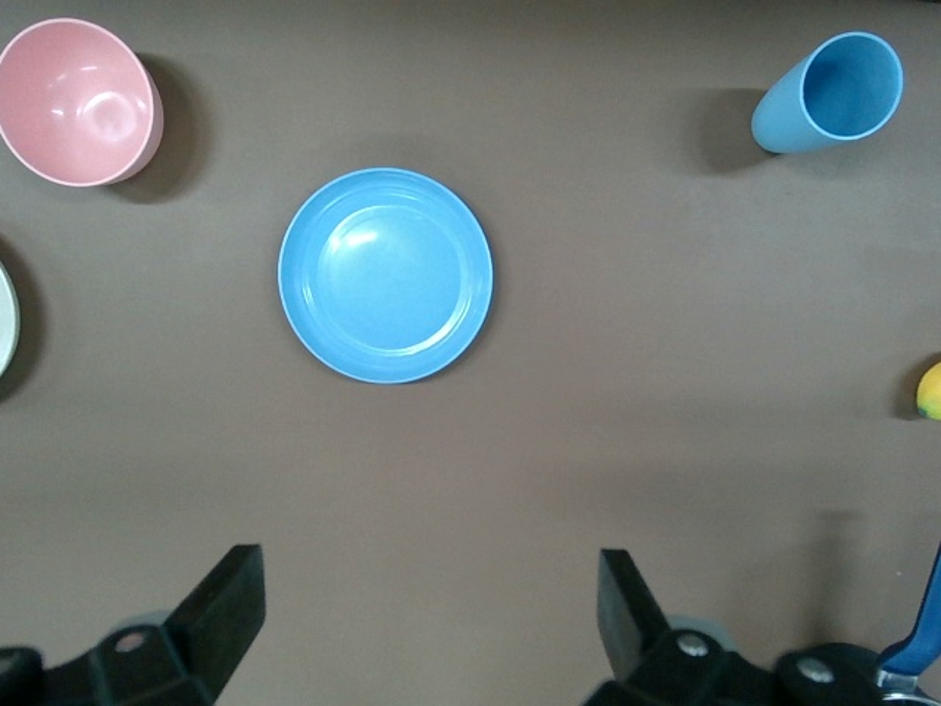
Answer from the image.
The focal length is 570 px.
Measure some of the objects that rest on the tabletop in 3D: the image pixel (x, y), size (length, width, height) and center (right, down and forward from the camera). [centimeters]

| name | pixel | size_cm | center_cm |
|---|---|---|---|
| blue cup | [847, 88] | [8.5, 8.0, 8.8] | [29.6, -21.6, 48.5] |
| blue plate | [385, 274] | [19.4, 19.3, 2.1] | [-7.9, -7.1, 54.1] |

